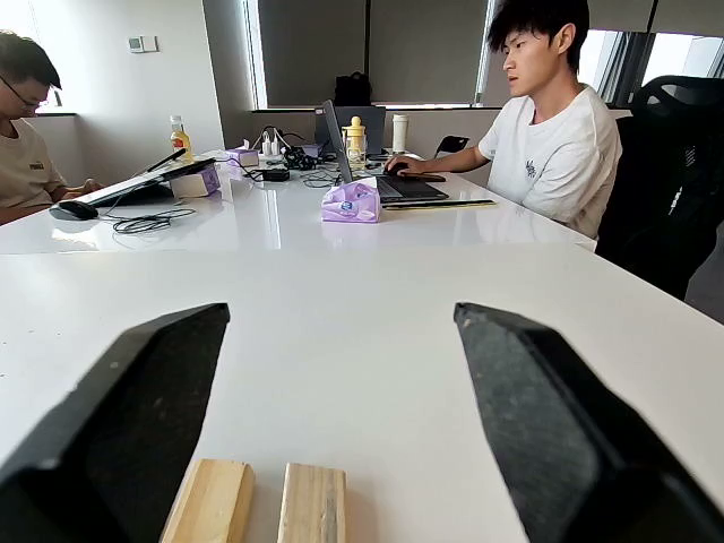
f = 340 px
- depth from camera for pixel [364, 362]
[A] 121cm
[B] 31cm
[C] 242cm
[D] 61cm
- B
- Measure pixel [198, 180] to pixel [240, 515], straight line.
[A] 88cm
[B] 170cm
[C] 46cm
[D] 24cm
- A
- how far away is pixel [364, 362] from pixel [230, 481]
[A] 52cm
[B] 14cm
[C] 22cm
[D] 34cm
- B
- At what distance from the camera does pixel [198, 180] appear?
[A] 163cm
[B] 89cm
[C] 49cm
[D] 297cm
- B
